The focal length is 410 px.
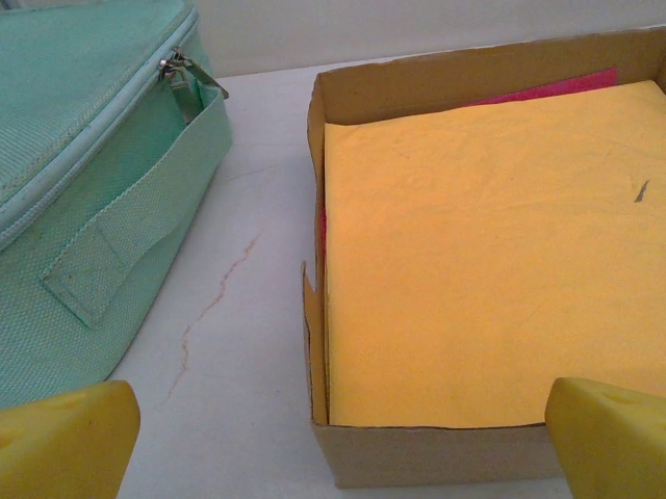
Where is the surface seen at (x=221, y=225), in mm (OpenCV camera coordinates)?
(-68, -14, 246)

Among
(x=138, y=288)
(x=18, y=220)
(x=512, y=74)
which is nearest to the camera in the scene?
(x=18, y=220)

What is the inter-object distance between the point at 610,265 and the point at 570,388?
0.107 meters

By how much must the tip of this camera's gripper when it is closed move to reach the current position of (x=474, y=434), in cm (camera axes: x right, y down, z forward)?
(3.3, 1.0, 0.6)

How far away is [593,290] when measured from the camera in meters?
0.160

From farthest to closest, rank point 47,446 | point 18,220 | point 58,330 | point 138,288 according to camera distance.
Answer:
point 138,288 > point 58,330 > point 18,220 > point 47,446

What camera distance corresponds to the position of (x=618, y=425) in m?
0.071

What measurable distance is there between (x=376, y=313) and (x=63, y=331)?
0.122 m

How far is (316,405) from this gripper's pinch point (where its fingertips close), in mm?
26

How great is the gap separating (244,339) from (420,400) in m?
0.088

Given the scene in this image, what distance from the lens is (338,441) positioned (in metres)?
0.106

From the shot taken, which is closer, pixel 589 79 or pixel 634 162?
pixel 634 162

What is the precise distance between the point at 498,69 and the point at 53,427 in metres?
0.265

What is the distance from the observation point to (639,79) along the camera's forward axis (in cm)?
24.4

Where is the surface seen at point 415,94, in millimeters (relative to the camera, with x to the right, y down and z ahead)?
(50, -95, 250)

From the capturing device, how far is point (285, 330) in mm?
191

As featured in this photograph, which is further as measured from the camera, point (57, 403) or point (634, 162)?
point (634, 162)

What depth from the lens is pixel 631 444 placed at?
0.223ft

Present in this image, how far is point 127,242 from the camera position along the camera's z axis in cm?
18.0

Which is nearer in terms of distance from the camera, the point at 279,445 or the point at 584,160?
the point at 279,445

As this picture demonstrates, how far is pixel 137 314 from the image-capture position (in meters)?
0.196

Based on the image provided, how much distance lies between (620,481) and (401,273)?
113 millimetres

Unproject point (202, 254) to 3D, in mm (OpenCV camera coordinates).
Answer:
(-74, 3, 231)

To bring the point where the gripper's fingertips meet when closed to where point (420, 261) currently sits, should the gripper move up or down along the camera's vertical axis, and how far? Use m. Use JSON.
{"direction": "up", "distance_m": 0.029}

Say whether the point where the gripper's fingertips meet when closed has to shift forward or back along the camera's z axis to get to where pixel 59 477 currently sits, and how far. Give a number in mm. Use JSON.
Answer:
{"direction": "back", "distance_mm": 23}

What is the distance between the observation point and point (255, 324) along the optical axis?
19.4 cm

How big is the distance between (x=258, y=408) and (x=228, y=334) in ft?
0.133
